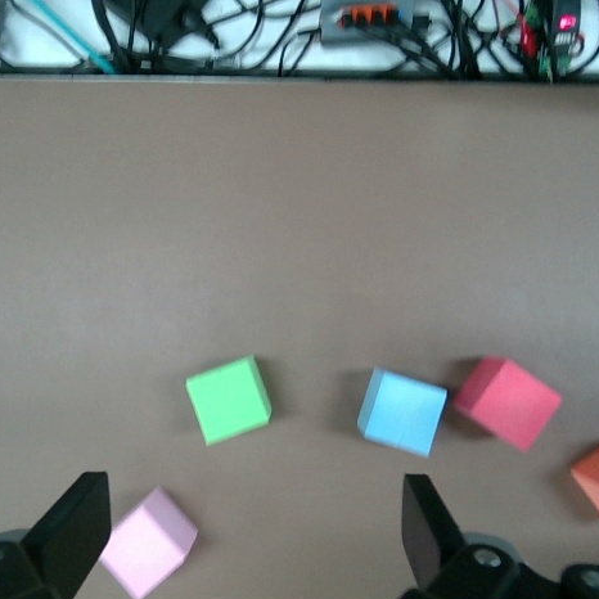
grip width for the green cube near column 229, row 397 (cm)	7
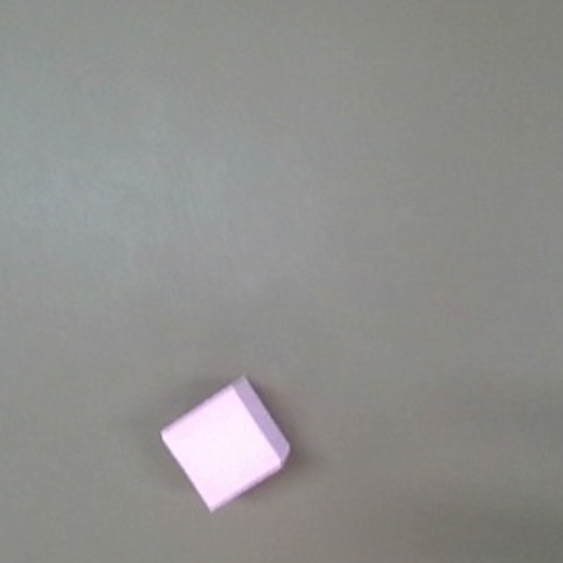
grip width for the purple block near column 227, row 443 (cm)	7
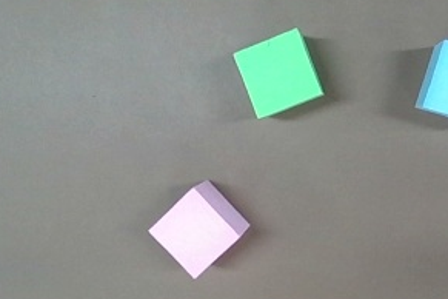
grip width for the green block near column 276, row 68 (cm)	6
